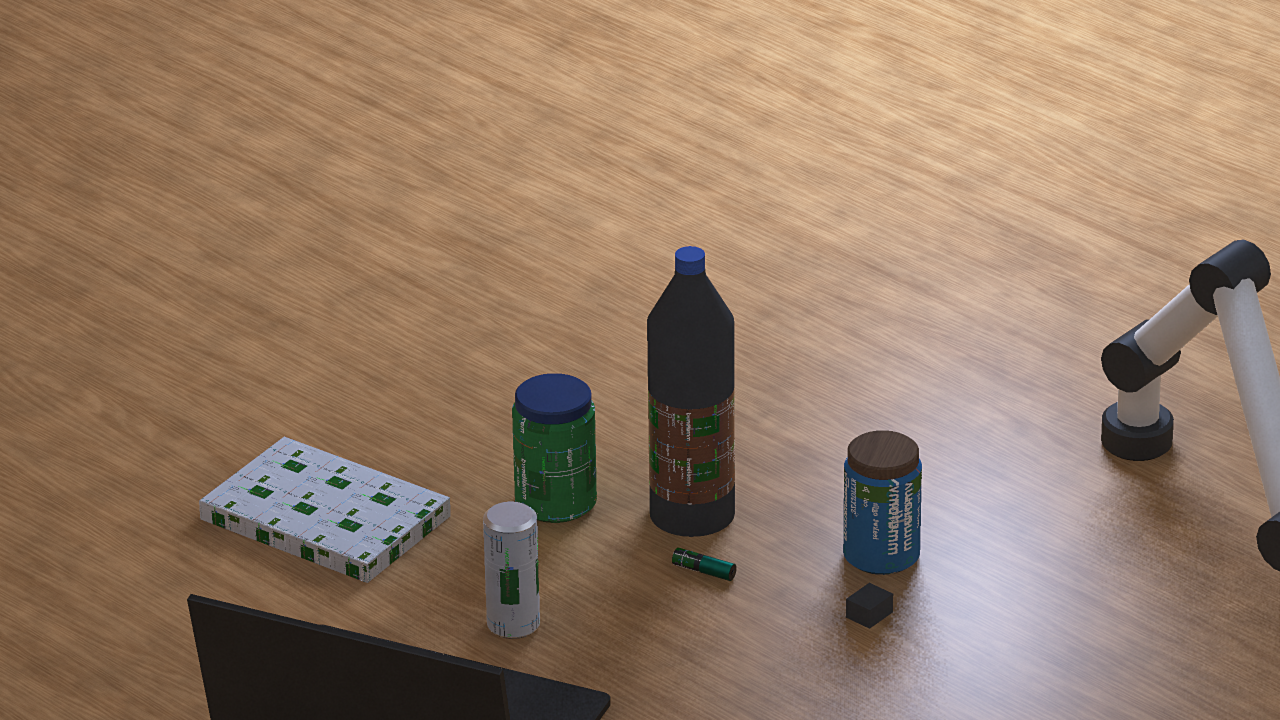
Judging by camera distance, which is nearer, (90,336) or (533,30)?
(90,336)

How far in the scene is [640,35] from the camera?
234.09 inches

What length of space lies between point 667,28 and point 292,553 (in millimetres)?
1191

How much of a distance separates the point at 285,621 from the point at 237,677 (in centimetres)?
11.2

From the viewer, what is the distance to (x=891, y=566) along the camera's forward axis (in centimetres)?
495.2

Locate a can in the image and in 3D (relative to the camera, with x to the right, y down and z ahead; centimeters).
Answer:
(511,570), at (-12.6, 20.7, 482.8)

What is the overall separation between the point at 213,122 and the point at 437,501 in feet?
2.941

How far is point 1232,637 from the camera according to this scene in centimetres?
486.4

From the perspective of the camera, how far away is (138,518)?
506.8 centimetres

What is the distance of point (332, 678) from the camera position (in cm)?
457.9

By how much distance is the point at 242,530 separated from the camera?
5034 millimetres

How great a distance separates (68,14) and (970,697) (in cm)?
176.5

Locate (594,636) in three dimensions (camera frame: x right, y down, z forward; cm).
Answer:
(-4.5, 27.5, 487.9)

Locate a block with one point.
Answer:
(869, 605)

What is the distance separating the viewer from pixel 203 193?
5.635 m

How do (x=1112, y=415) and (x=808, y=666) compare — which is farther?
(x=1112, y=415)

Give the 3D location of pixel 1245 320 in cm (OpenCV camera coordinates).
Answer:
(60.5, -3.9, 490.7)

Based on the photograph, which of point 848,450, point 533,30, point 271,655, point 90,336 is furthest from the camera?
point 533,30

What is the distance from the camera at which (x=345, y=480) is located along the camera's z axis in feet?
16.664
